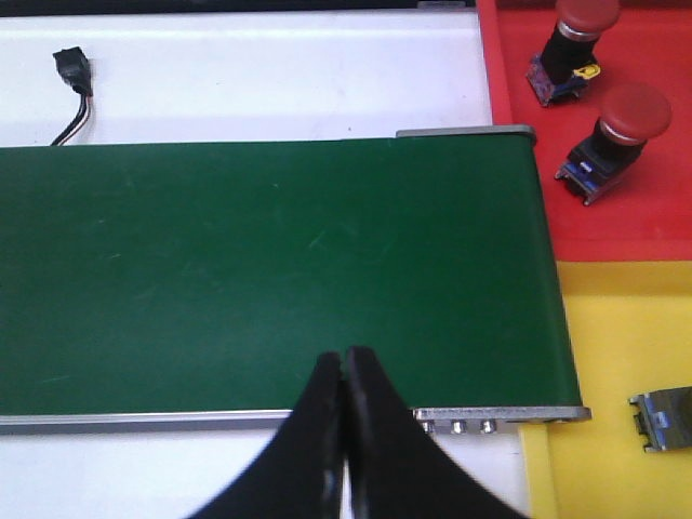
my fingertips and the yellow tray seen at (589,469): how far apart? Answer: 23.7 centimeters
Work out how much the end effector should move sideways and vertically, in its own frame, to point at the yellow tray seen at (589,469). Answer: right by 13.1 centimeters / down by 14.5 centimeters
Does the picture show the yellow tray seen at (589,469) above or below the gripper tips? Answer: below
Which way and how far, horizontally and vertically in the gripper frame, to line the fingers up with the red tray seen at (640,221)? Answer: right by 19.2 centimeters / down by 3.7 centimeters
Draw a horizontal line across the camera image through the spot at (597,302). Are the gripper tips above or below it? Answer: below
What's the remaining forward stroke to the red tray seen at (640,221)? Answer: 24.2 centimeters
